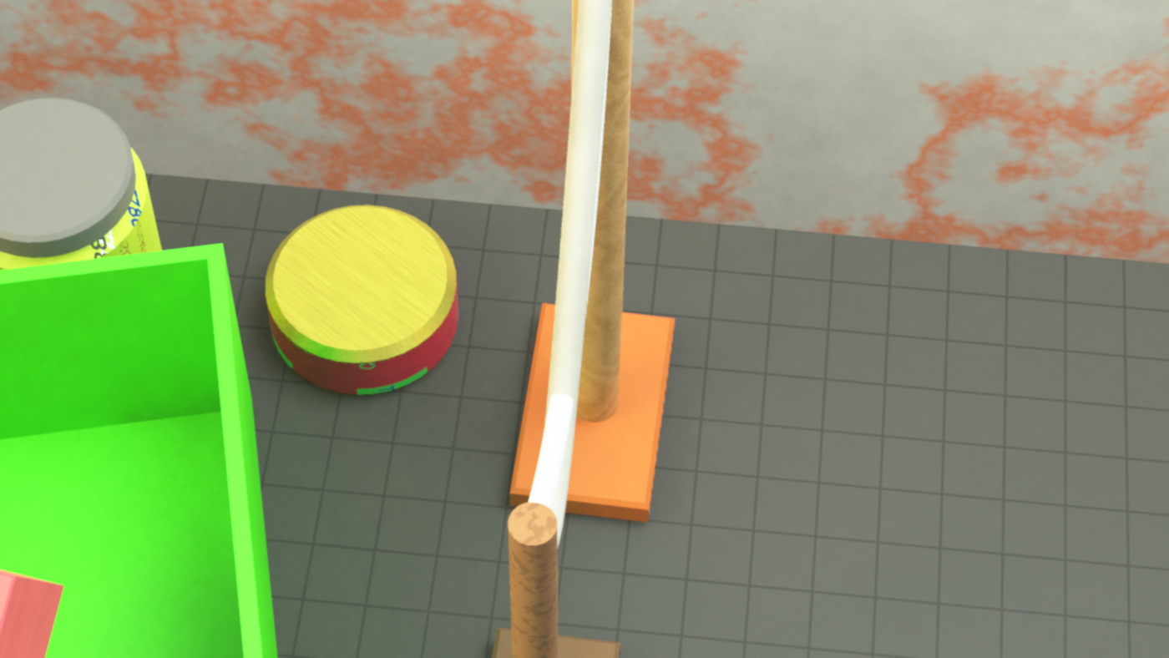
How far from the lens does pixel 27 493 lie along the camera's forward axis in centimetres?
112.2

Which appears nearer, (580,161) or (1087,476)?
(580,161)

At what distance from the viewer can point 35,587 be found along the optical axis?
92.2 centimetres

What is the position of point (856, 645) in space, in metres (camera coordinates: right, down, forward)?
(0.114, 0.133, 1.089)

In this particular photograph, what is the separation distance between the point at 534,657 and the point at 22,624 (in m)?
0.182

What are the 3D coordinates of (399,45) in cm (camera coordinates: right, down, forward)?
(-11.4, -17.4, 158.9)

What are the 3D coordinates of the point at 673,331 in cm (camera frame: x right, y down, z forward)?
(4.0, 0.1, 116.5)

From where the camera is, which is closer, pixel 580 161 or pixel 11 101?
pixel 580 161

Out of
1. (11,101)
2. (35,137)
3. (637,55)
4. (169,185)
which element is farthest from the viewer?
(11,101)

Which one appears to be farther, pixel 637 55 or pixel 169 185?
pixel 637 55

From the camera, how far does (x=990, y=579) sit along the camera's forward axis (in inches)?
43.57

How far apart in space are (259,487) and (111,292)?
11.4 cm

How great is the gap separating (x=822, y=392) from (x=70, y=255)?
336 mm

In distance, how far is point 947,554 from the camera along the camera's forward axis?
1113 millimetres

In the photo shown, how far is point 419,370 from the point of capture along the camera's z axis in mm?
1149

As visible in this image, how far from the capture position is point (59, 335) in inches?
42.43

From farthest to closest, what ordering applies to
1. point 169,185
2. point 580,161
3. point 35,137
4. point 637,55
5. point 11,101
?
1. point 11,101
2. point 637,55
3. point 169,185
4. point 35,137
5. point 580,161

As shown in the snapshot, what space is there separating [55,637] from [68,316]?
0.136 metres

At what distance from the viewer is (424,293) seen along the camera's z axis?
1143 millimetres

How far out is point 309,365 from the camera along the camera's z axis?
114.0 centimetres

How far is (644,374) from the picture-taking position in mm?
1144

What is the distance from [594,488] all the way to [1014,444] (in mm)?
189

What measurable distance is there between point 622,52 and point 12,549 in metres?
0.372
